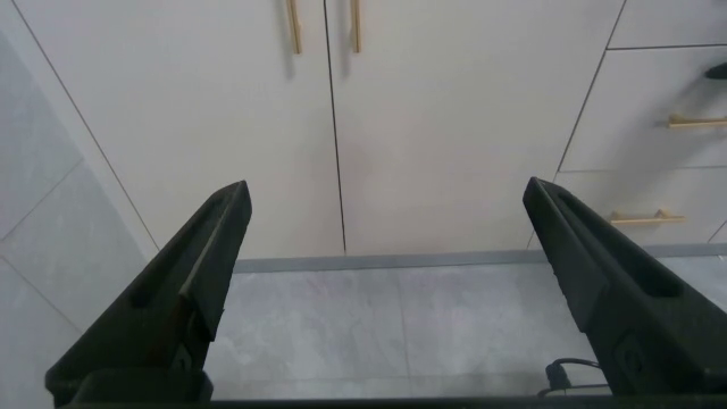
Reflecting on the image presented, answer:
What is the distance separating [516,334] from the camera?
2.766ft

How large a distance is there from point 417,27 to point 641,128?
1.493 feet

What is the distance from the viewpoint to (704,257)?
96.0 centimetres

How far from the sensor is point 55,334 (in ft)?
1.817

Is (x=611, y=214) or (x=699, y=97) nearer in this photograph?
(x=699, y=97)

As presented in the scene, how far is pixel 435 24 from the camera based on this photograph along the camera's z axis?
0.516 meters

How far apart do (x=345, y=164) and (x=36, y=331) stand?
52.7cm

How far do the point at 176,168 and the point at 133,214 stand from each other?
15.5cm

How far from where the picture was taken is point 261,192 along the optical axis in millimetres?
704

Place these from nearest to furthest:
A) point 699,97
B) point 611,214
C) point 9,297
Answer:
point 9,297, point 699,97, point 611,214

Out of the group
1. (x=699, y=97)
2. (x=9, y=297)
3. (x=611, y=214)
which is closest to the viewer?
(x=9, y=297)

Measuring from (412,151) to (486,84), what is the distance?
0.163 metres

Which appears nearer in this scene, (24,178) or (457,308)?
(24,178)

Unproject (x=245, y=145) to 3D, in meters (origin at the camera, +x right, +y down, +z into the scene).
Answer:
(-0.200, -0.111, 0.631)

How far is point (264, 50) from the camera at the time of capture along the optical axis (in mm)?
525

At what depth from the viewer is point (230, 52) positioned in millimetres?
524

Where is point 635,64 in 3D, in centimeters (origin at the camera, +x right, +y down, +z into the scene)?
(42.7, -23.0, 57.2)

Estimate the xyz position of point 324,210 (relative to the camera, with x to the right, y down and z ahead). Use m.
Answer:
(-0.078, 0.000, 0.748)

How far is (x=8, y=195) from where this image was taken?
482 millimetres

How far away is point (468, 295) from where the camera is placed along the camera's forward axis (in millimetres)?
909

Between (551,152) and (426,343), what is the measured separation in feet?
1.578

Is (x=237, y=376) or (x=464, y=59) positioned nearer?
(x=464, y=59)

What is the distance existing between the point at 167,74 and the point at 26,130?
0.205m
